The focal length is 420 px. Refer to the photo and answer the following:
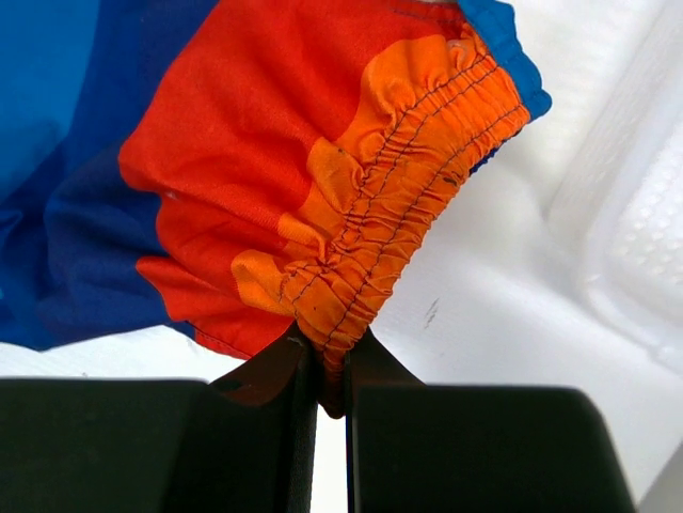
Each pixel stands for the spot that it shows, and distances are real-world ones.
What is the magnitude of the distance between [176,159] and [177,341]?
0.15 m

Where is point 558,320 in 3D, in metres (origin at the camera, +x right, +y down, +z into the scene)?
(0.146, 0.047, 0.292)

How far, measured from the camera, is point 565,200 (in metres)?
0.28

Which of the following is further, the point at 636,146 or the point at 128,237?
the point at 128,237

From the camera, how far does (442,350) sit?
0.948 ft

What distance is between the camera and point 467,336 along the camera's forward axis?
0.29m

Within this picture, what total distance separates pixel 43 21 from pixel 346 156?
224 mm

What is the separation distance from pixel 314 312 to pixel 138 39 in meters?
0.21

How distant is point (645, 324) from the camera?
0.19m

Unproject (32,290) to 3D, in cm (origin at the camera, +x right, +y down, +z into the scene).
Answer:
(-18.0, 2.1, 23.4)

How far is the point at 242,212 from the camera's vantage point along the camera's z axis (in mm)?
145

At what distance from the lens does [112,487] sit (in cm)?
2.9

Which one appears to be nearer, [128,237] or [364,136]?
[364,136]

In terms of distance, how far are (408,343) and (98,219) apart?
0.20 m

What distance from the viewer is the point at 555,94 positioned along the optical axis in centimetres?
26.3

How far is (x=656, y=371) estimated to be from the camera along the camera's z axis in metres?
0.31

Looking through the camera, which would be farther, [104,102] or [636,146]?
[104,102]

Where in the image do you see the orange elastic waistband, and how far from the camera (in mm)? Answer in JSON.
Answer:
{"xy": [400, 214], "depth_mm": 110}
